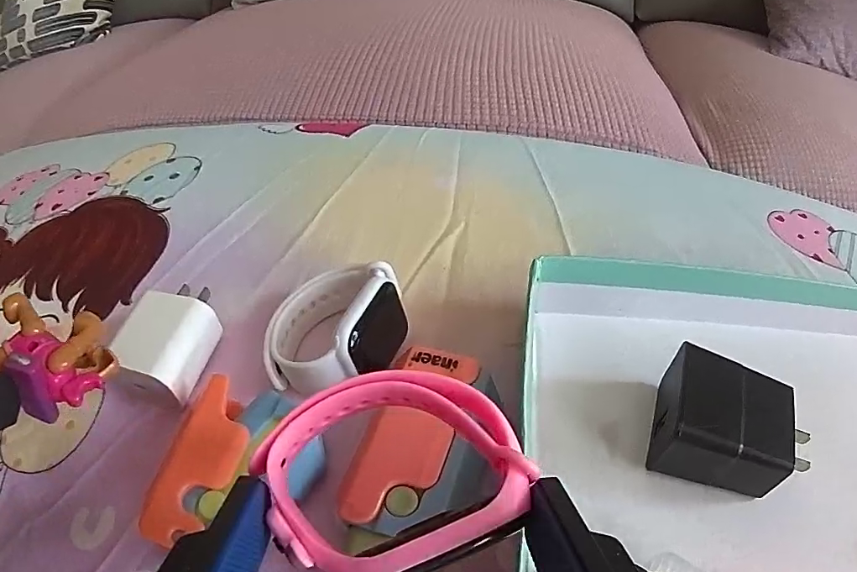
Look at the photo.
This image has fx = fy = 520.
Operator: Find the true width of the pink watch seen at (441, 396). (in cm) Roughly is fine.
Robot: 6 centimetres
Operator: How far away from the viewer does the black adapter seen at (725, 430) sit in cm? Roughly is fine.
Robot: 14 centimetres
